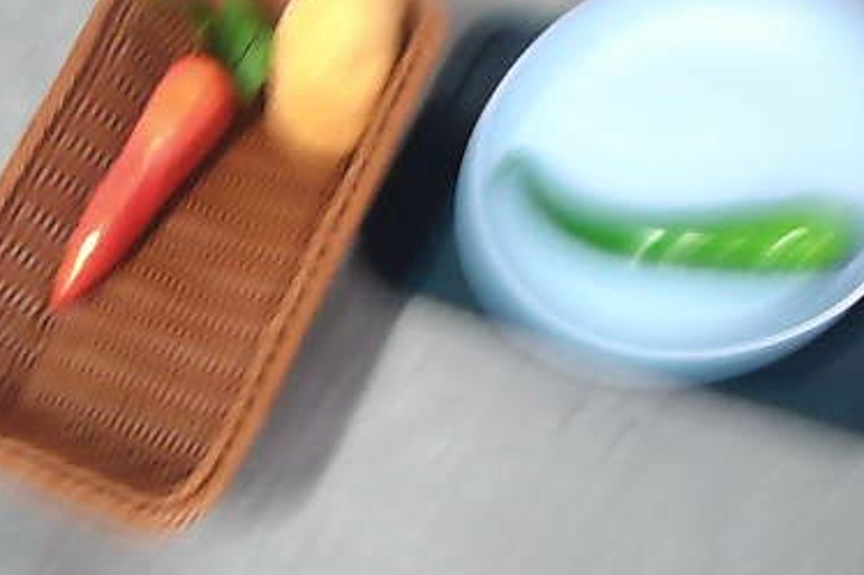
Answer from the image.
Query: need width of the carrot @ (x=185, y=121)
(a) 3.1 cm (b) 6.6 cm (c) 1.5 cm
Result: (a)
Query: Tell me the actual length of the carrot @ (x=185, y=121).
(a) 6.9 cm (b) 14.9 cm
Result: (b)
